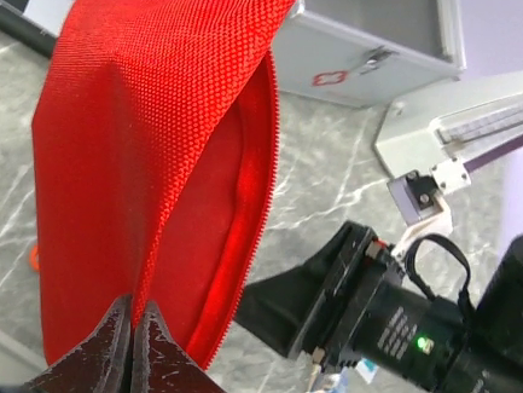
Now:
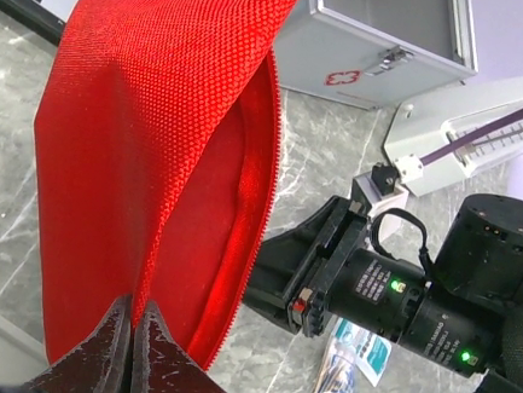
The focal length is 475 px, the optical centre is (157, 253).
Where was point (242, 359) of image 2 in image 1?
[233, 360]
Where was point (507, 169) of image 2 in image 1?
[502, 166]
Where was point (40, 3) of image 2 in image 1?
[23, 13]
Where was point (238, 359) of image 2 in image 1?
[229, 360]
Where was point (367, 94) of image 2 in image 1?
[357, 93]
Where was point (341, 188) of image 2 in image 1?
[331, 186]
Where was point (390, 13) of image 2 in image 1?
[378, 12]
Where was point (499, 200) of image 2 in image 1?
moved
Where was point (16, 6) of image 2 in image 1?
out of view
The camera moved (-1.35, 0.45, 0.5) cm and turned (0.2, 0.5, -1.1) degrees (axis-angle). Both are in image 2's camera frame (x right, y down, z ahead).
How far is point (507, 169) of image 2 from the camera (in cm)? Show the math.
In image 1: (502, 166)
Lens distortion: too large to triangulate
Depth by eye ≈ 79.9 cm
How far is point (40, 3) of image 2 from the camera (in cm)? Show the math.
In image 1: (23, 13)
Lens distortion: small
Without the rotation = (23, 13) rotated by (-0.2, -0.5, 1.1) degrees = (23, 12)
Shift in x = 23 − 40 = -17 px
Pixels from centre = 23 − 157 = -134 px
Depth = (focal length × move right − pixels from centre × move ahead) / shift = (475 × (-1.35) − (-134) × 0.5) / (-17) = (-641.25 − (-67)) / (-17) = -574.25 / (-17) = 33.8 cm
